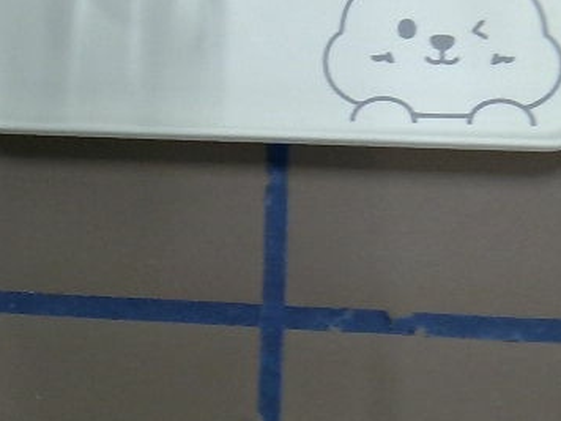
Q: What's the distance to the point at 100,161 from the camera position? Report lengths in meters. Digits only.
A: 0.327
Q: what is distance between the point at 177,158 and the point at 287,237
Report lengths in meters. Digits only.
A: 0.061
Q: For this image, determine the depth of the point at 503,193. Report lengths in meters. Digits only.
A: 0.318
Q: Quick one: depth of the point at 100,226? Report lengths in meters. Digits only.
A: 0.319
Q: Is the point at 177,158 less than 0.69m out from the lens?
A: yes
Q: Does the point at 287,237 fall at a range of less than 0.19m from the camera?
A: no
Q: What's the depth of the point at 315,76 in this frame? Report lengths in meters. Digits only.
A: 0.332
Q: How far into the scene is the point at 268,391, counting from the camera? Report lengths in meters. Digits only.
A: 0.299
